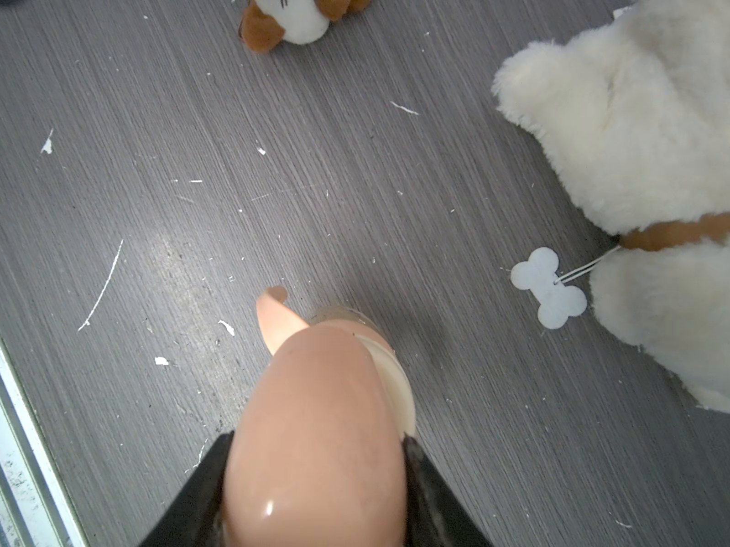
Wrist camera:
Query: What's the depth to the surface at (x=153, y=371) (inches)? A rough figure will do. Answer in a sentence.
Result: Relative to the camera, the surface at (x=153, y=371) sits at a depth of 9 in.
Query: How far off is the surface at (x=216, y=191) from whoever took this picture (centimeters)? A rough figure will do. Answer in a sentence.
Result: From the viewpoint of this photo, the surface at (x=216, y=191) is 23 cm away.
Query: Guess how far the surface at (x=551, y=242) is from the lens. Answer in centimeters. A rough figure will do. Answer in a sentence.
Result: In this image, the depth of the surface at (x=551, y=242) is roughly 25 cm.
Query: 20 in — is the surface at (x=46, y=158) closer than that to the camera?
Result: Yes
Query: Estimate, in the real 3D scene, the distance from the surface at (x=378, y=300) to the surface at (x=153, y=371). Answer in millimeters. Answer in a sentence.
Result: The distance of the surface at (x=378, y=300) from the surface at (x=153, y=371) is about 188 mm.
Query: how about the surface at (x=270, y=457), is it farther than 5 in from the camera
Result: No
